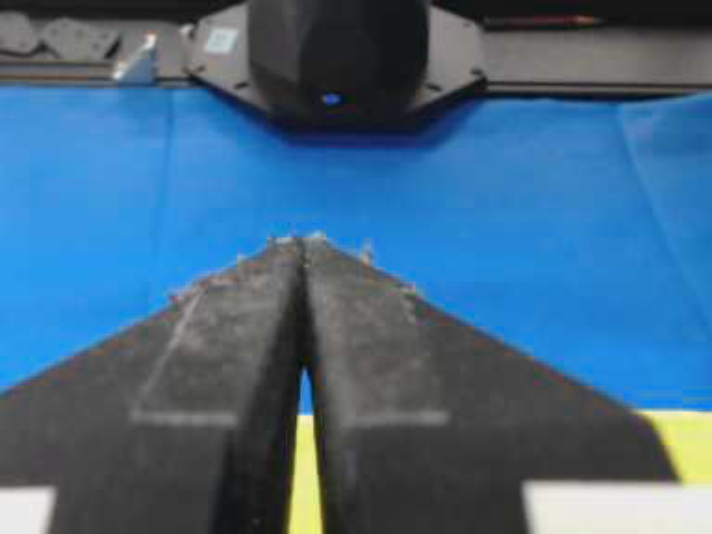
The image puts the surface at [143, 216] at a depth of 595 millimeters.
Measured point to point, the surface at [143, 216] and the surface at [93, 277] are 55 millimeters apart.
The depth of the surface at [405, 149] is 654 millimeters.
